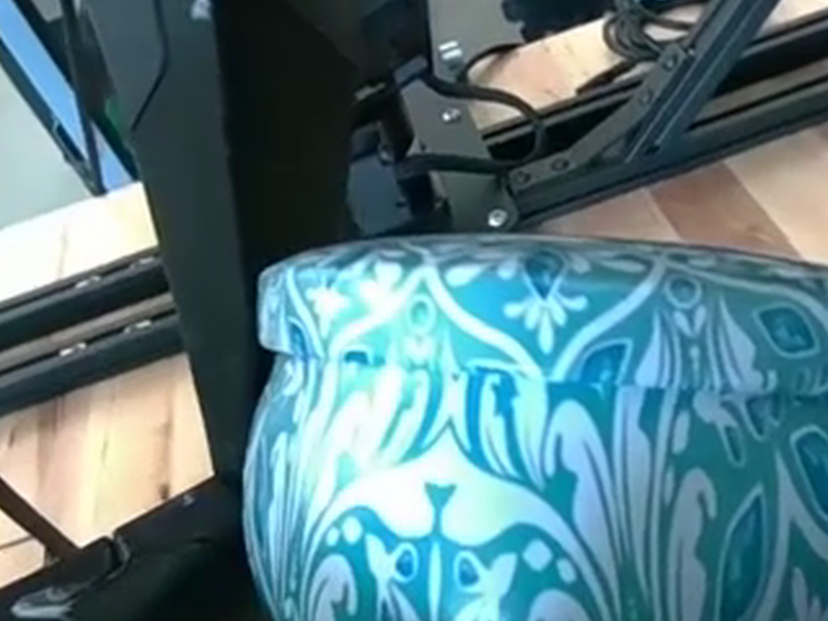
range to the light blue patterned squat holder seen at (x=606, y=544) from gripper tips	0.05 metres
